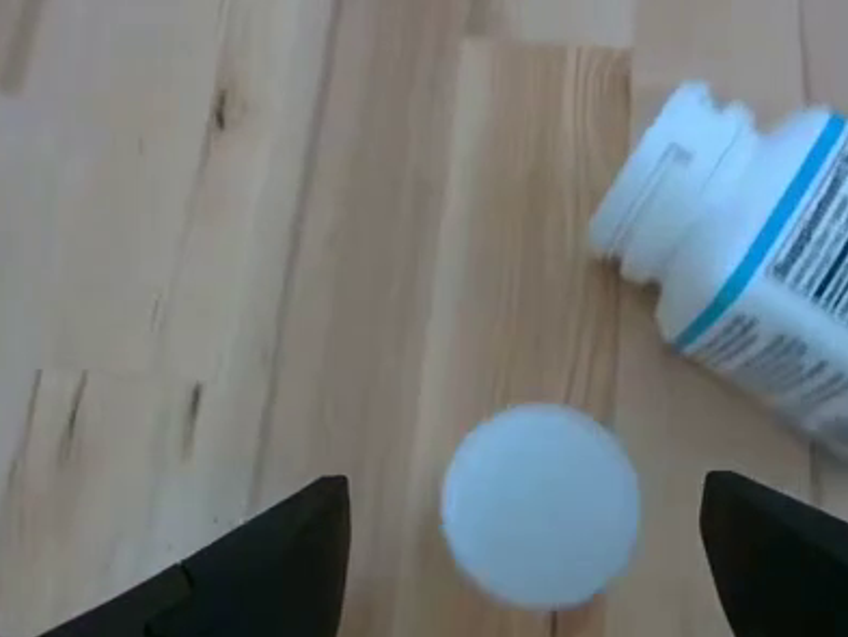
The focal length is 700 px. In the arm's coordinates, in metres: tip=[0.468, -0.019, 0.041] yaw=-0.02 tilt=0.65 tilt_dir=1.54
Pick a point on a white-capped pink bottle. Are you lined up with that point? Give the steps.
White-capped pink bottle: pixel (540, 504)
Spot straight below the gripper: (526, 507)
Gap right in the image ≈ 0.000 m
Gap up in the image ≈ -0.002 m
Image right, in the arm's axes = (cos(yaw), sin(yaw)) = (cos(-0.02), sin(-0.02)) = (1.000, -0.020)
Image up, in the arm's axes = (-sin(yaw), cos(yaw)) = (0.020, 1.000)
Move = gap right · image right + gap up · image up = 0.000 · (1.000, -0.020) + (-0.002) · (0.020, 1.000) = (0.000, -0.002) m
New position = tip + move = (0.468, -0.019) + (0.000, -0.002) = (0.468, -0.021) m
Length of the move = √(0.000² + (-0.002)²) = 0.002 m
Lined up (within 0.02 m)? 0.002 < 0.02, so yes
